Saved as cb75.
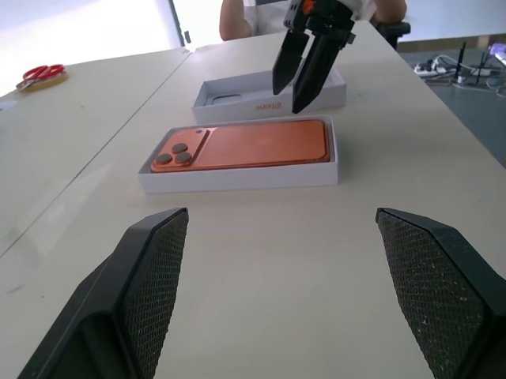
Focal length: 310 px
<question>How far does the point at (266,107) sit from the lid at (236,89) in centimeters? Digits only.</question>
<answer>9.4</answer>
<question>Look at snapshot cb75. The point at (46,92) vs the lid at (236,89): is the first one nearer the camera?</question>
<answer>nope</answer>
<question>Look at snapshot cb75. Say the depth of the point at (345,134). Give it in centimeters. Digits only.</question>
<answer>31.6</answer>
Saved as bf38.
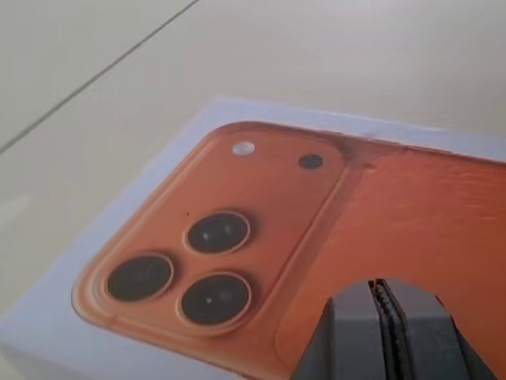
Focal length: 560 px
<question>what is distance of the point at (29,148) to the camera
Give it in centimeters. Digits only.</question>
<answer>23.2</answer>
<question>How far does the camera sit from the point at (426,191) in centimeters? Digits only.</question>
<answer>13.1</answer>
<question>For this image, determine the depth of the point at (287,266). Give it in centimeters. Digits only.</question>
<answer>11.9</answer>
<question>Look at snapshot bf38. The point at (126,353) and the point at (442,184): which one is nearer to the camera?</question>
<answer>point at (126,353)</answer>
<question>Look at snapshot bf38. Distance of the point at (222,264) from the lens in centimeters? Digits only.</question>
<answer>12.3</answer>
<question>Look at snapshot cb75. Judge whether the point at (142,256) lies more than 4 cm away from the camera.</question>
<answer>yep</answer>
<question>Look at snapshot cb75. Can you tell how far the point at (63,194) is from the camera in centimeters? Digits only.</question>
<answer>31.9</answer>
